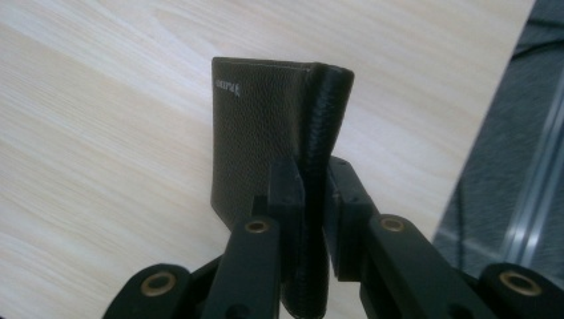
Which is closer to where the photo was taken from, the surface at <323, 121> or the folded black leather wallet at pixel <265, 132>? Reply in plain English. The surface at <323, 121> is closest.
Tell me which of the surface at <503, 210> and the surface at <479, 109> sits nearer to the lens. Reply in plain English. The surface at <479, 109> is the nearer one.
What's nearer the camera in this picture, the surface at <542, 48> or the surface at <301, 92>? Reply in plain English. The surface at <301, 92> is closer to the camera.
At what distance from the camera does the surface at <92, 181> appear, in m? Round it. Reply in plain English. Somewhere near 0.22m.
